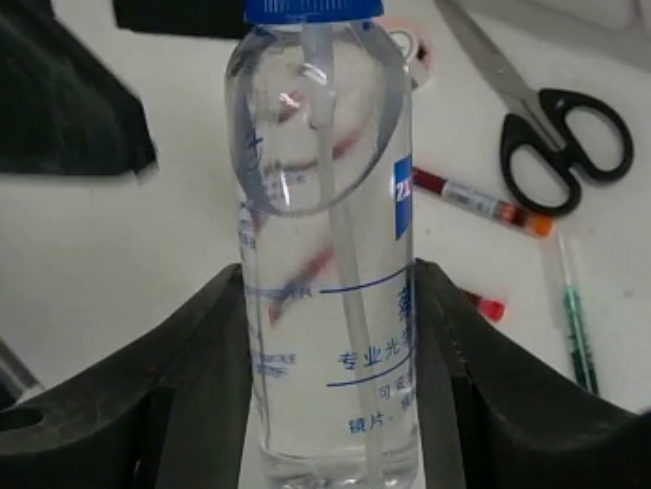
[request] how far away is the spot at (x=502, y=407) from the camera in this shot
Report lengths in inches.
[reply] 3.0 in
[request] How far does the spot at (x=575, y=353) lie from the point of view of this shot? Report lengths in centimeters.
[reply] 33.9 cm
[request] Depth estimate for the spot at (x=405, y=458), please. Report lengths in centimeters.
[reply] 14.1 cm
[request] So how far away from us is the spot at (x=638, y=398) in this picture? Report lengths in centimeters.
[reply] 32.7 cm
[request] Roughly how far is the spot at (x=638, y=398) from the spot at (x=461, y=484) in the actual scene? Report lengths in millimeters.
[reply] 282 mm
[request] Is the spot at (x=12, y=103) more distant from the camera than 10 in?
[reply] nope
